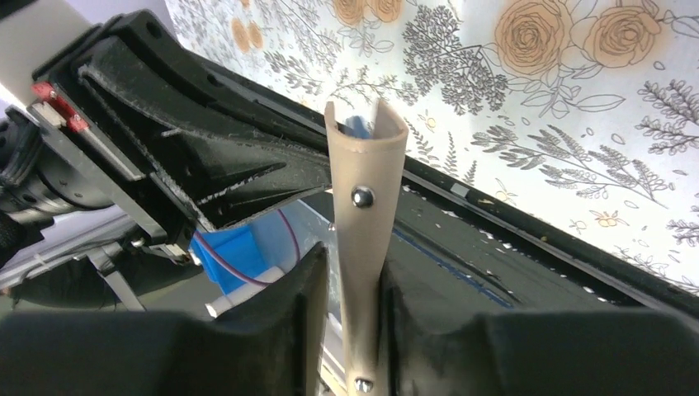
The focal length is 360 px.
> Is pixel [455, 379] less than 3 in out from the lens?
Yes.
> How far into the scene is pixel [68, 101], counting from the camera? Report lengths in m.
0.132 m.
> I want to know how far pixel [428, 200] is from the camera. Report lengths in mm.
309 mm.
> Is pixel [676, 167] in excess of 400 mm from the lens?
No.
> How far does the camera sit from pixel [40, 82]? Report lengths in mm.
132 mm.
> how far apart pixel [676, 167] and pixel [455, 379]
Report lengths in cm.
18.6 cm.
